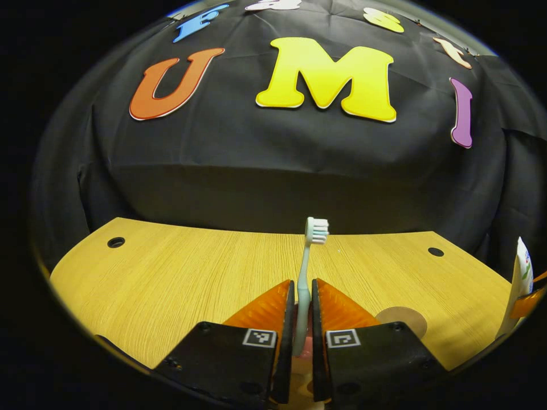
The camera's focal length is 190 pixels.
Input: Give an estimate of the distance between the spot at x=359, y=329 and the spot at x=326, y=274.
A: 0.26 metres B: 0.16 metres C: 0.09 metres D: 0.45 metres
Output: A
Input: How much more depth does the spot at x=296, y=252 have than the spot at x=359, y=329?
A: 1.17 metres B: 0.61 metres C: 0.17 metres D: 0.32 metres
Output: D
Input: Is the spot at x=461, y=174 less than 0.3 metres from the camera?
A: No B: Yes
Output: A
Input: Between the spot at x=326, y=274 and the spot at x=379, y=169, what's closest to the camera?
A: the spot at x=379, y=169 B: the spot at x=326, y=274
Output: B
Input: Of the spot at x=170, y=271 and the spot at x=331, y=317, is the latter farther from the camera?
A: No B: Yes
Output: A
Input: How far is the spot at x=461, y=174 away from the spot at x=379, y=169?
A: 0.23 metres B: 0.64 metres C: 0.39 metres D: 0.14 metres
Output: C
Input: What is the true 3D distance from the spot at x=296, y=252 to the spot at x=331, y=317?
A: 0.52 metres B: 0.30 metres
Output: B
